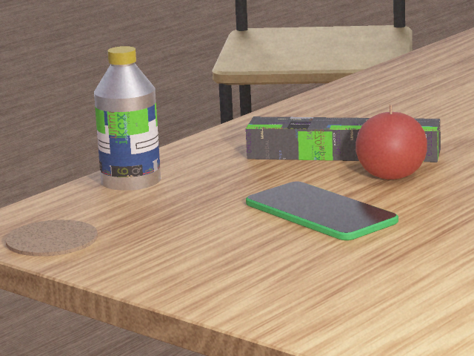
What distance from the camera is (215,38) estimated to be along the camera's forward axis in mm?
5640

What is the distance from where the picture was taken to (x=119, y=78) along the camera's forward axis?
5.420ft

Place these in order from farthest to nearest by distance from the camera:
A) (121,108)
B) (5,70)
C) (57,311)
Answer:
(5,70), (57,311), (121,108)

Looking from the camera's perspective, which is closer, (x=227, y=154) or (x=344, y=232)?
(x=344, y=232)

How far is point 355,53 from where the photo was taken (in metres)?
3.479

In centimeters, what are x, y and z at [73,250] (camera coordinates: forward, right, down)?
(151.0, -16.0, 7.1)

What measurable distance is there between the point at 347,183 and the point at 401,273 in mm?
261

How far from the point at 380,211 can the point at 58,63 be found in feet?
12.952

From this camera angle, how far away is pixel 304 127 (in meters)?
1.739

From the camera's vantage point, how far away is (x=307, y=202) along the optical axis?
158.9 cm

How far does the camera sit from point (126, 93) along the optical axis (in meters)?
1.647

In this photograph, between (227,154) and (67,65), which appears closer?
(227,154)

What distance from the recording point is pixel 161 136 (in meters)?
4.517

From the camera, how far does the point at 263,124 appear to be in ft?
5.766

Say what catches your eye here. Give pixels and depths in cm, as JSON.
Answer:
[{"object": "bottle", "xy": [127, 124], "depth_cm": 165.5}, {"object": "coaster", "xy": [51, 237], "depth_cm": 154.0}]

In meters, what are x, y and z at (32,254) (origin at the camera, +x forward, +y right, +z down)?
(1.505, -0.199, 0.075)

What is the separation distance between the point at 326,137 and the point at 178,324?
0.447 m

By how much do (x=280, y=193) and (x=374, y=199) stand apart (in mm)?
98
